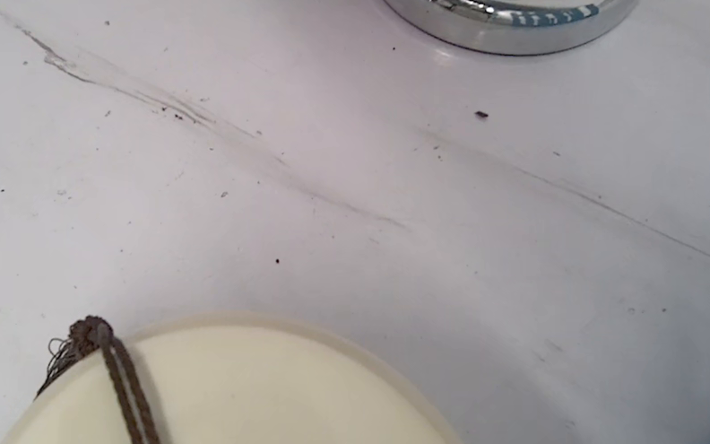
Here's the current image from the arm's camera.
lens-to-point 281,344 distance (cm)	12
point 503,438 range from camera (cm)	24
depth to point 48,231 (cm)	25
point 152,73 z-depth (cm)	30
